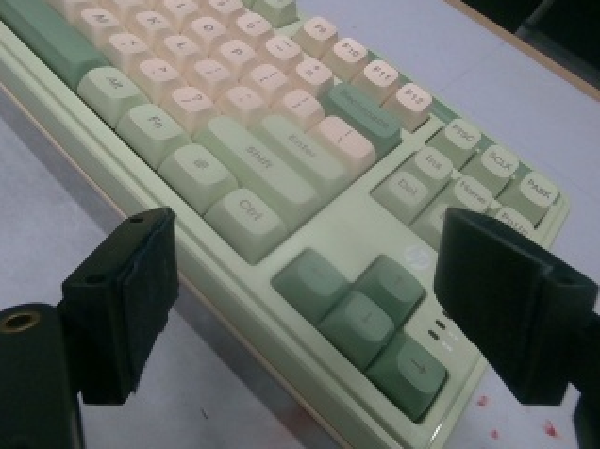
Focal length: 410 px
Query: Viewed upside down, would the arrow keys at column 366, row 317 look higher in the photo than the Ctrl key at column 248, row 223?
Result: yes
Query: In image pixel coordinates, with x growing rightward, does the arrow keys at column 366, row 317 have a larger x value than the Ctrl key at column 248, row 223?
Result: yes
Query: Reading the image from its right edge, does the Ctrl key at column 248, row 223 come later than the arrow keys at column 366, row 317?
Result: yes
